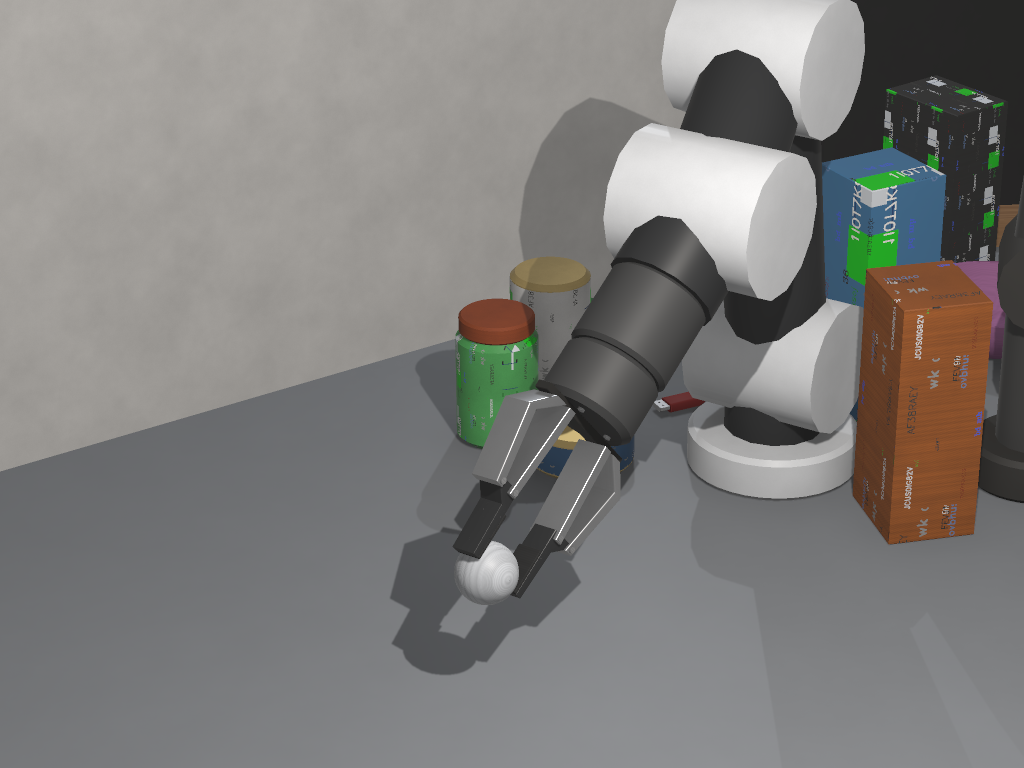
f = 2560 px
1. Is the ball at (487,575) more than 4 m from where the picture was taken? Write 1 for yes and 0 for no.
0
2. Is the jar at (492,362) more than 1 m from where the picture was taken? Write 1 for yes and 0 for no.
1
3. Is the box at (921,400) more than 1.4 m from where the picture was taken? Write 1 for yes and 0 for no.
1
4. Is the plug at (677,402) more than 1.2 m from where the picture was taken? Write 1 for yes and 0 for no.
1
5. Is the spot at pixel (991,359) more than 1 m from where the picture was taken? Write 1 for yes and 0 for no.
1
